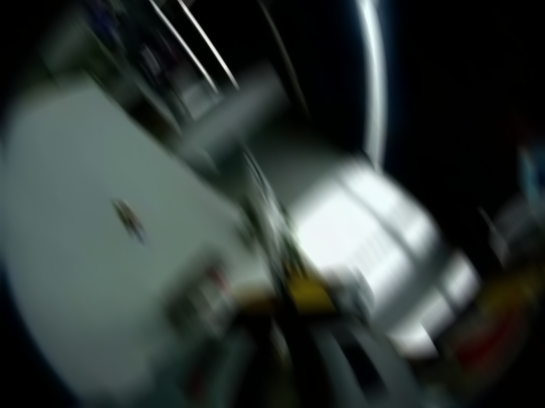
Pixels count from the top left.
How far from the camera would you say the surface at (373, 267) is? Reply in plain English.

2.08 m.

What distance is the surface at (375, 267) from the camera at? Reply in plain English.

That's 2.07 m.

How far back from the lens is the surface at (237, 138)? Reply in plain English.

3.79 m or so.

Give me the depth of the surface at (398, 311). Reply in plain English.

The camera is 1.68 m from the surface at (398, 311).

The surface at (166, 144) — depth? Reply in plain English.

2.46 m, roughly.

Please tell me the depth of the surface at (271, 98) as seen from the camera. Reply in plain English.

Roughly 2.91 m from the viewpoint.

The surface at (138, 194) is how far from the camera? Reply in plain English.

About 0.45 m from the camera.

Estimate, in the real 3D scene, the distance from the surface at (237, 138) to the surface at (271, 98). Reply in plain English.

Looks like 1.27 m.

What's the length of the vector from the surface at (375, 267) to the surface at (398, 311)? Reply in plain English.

Just about 0.76 m.

